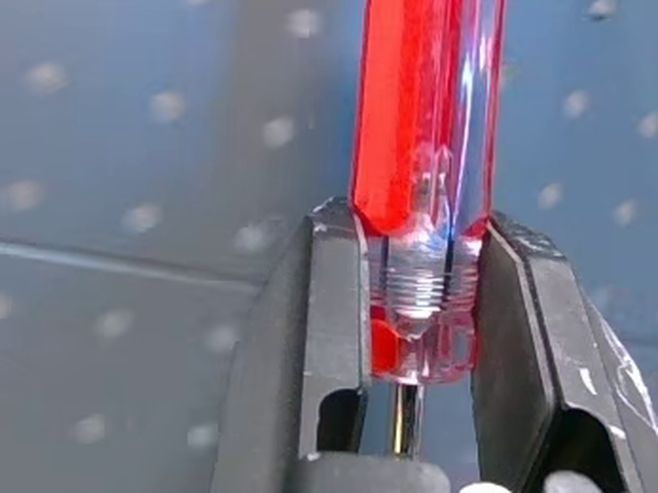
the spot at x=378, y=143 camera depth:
115 millimetres
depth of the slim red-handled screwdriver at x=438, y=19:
110 millimetres
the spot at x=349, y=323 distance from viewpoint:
87 millimetres
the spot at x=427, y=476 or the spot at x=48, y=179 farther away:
The spot at x=48, y=179
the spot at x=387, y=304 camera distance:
113 millimetres
